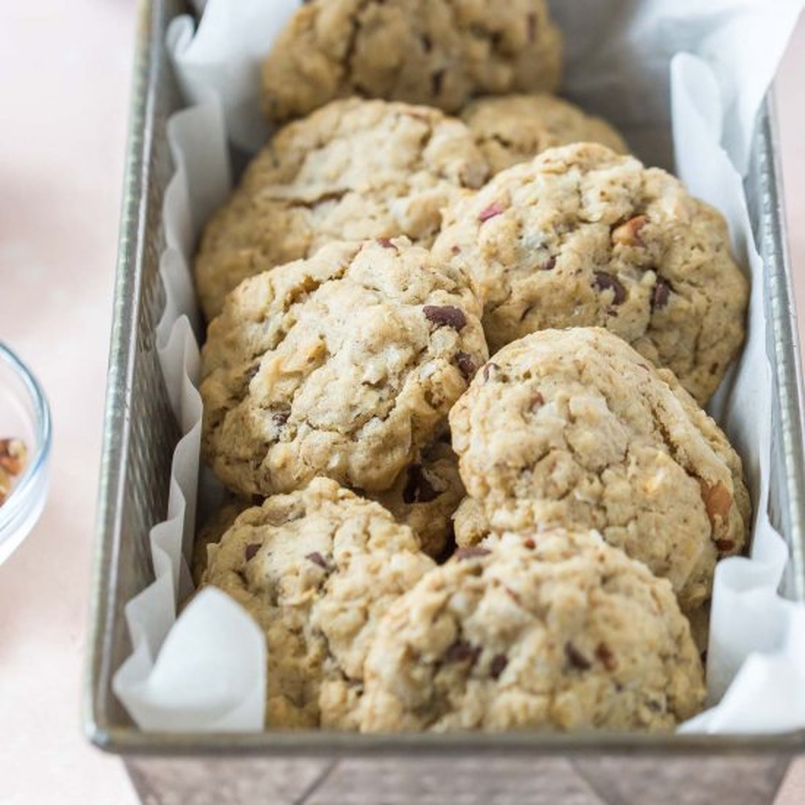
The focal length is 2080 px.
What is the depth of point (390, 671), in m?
0.401
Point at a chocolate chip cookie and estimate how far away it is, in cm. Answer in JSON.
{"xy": [533, 646], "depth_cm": 39.9}
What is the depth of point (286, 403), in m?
0.475
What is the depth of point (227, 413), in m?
0.487
